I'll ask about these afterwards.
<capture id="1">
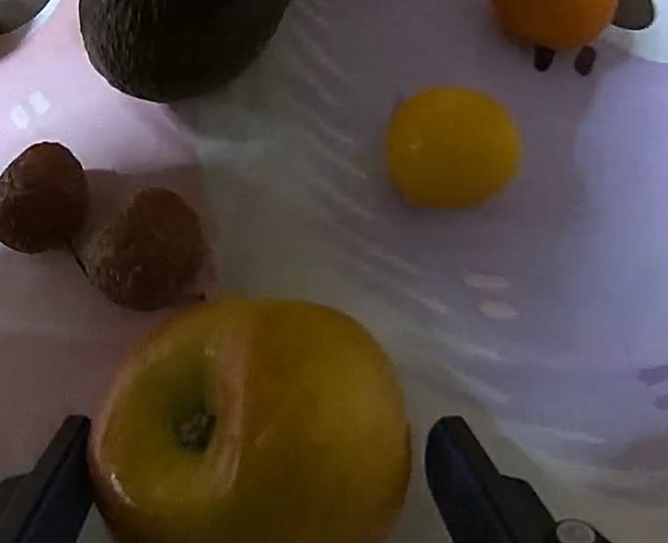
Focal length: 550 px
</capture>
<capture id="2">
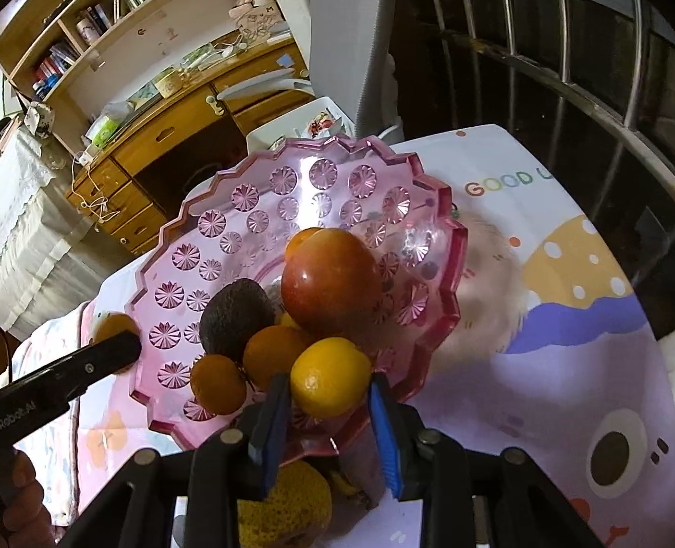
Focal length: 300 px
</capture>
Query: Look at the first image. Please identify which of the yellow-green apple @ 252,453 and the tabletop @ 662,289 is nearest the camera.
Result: The yellow-green apple, I think.
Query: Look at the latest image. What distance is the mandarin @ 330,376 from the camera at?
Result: 4.1 in.
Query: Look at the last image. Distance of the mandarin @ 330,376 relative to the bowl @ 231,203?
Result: Straight line: 9.2 in.
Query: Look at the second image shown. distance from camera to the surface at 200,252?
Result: Looks like 10.7 in.
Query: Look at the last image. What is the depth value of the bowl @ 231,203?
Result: That's 11.1 in.
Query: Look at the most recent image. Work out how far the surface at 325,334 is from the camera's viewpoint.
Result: 6.9 in.
